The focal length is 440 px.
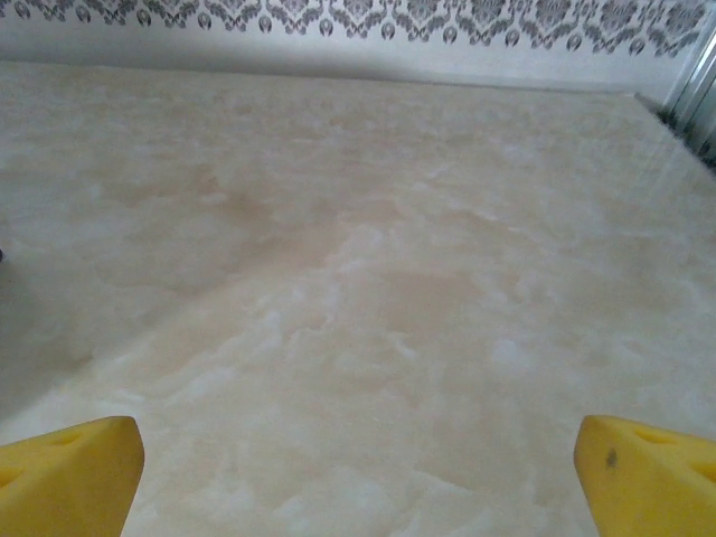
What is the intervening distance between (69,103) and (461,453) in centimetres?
41.7

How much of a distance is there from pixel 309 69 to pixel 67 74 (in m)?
0.234

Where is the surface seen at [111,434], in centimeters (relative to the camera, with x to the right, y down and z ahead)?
(-4.7, 3.0, 8.2)

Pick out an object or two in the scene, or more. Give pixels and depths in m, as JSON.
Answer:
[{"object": "patterned wall", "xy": [336, 17], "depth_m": 0.418}]

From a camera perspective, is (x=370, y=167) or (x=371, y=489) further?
(x=370, y=167)

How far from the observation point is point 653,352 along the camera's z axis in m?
0.209

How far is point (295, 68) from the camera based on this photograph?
451 millimetres

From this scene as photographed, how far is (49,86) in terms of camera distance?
15.81 inches

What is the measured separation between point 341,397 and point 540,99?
372mm

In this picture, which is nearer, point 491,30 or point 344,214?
point 344,214

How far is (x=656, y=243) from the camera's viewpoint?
270 mm

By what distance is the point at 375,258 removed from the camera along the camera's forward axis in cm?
25.1

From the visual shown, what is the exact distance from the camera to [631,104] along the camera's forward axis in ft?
1.392

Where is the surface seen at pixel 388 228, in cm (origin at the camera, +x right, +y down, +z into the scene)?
(1.9, -2.7, 27.0)

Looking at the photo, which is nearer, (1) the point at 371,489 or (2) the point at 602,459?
(2) the point at 602,459

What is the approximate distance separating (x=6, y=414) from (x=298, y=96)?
330 millimetres

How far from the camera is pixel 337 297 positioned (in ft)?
0.748

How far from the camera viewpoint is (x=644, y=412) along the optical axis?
0.612ft
